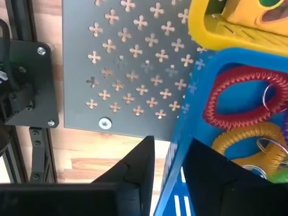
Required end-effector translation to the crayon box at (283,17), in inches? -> 1.8 to the right, then 2.5 up, then 0.2 back
